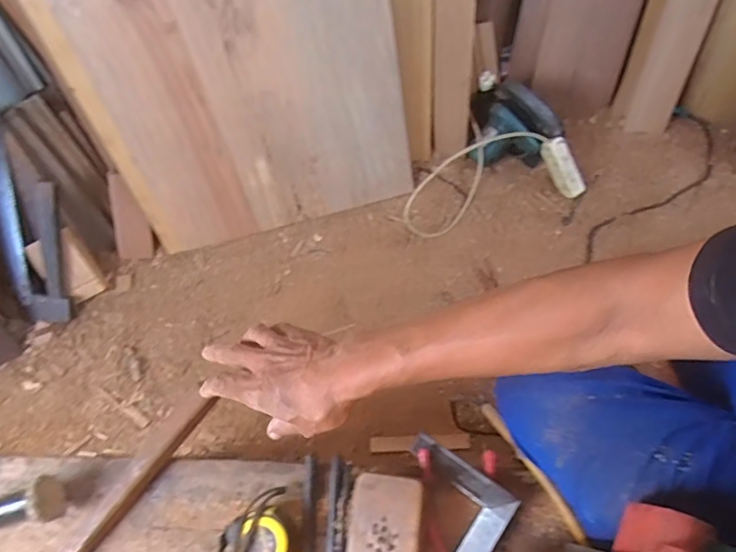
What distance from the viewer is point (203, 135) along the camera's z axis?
3.928 feet

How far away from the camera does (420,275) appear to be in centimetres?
132.3

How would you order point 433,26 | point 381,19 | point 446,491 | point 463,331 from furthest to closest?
point 433,26 → point 381,19 → point 446,491 → point 463,331

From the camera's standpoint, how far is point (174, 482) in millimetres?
610

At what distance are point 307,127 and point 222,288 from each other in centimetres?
45.3

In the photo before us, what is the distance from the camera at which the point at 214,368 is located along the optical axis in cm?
127.1

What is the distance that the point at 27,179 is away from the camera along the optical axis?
1.26m

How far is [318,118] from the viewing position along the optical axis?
1220 millimetres

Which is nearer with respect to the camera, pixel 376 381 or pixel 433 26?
pixel 376 381

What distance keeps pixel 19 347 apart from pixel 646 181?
1607 millimetres

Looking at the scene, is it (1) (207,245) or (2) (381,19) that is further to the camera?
(1) (207,245)

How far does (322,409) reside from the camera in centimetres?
44.9

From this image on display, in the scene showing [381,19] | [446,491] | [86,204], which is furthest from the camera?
[86,204]

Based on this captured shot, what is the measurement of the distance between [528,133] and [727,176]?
1.909ft

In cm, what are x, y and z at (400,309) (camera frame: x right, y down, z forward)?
(8.3, 8.3, 130.9)

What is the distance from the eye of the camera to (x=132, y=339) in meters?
1.31

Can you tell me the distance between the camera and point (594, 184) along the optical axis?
1.39m

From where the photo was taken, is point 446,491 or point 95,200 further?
point 95,200

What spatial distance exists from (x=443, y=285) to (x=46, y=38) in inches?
36.76

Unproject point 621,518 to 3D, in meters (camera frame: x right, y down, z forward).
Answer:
(0.223, 0.213, 0.444)

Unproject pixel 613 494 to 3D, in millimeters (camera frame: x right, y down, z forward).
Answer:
(225, 200, 465)

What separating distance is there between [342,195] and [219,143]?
325mm

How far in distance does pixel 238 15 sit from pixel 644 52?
987 millimetres
